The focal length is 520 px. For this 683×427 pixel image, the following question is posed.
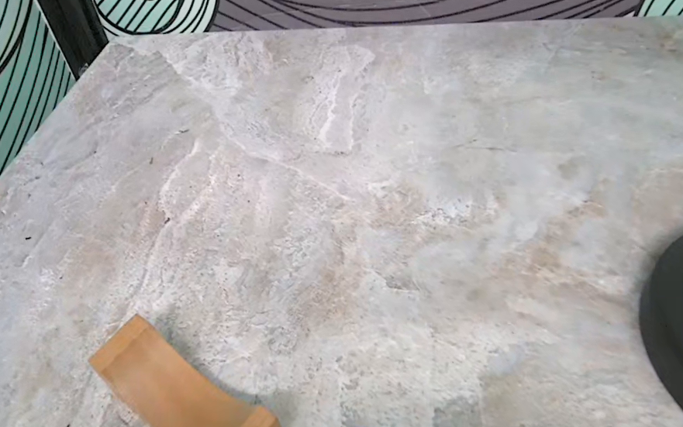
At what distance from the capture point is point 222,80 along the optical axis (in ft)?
1.235

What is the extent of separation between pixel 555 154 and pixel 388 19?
199mm

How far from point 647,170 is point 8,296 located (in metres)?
0.326

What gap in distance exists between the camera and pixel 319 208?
272mm

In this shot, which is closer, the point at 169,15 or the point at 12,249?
the point at 12,249

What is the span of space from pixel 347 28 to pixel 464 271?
9.52 inches

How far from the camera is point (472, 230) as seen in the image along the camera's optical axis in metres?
0.252

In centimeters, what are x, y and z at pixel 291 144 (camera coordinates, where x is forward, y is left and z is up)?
(31.4, 3.1, 3.7)

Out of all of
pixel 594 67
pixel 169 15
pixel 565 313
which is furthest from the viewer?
pixel 169 15

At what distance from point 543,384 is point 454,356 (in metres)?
0.034

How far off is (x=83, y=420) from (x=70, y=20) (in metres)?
0.350

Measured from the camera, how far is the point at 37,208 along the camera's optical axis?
0.300m

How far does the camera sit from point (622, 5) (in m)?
0.399

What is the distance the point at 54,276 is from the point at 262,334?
118 millimetres

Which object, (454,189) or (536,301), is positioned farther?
(454,189)

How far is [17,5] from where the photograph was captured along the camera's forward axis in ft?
1.297

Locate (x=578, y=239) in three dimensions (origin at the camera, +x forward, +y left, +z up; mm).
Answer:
(242, -108, -12)

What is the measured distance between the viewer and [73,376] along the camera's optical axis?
21.6 centimetres

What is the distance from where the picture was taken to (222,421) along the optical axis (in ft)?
0.601

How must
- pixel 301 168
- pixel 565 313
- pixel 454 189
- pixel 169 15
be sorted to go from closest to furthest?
pixel 565 313 < pixel 454 189 < pixel 301 168 < pixel 169 15

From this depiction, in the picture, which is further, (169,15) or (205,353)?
(169,15)

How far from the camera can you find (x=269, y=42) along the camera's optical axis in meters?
0.409

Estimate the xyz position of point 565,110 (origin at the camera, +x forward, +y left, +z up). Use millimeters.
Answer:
(310, -129, 55)
